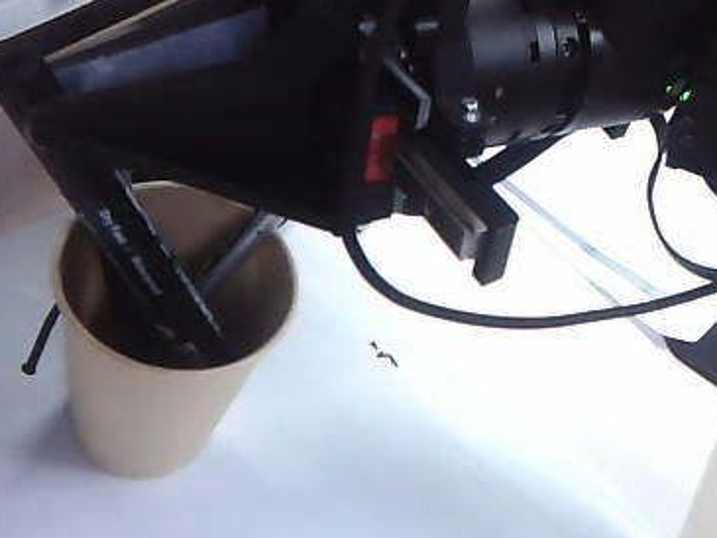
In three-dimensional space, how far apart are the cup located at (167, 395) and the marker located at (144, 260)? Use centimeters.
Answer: 4.6cm
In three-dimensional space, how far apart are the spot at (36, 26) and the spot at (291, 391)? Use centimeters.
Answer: 20.0cm
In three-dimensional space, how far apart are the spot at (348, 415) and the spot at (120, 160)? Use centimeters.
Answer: 18.2cm
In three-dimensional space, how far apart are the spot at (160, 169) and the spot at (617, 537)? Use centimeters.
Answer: 26.2cm
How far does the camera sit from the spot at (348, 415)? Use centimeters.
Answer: 38.0cm
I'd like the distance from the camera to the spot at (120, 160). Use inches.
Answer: 9.2in
